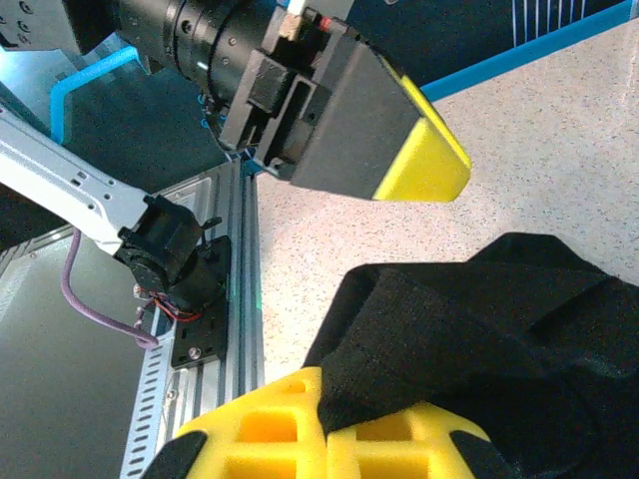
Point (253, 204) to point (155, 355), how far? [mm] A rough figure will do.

266 mm

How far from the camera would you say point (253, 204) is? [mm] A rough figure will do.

626 mm

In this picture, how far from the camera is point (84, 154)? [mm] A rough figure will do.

686 mm

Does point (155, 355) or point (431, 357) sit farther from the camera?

Point (155, 355)

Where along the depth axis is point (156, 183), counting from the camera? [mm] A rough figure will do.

749 mm

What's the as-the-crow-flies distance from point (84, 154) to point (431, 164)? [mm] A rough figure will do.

721 mm

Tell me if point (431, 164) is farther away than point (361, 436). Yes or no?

Yes

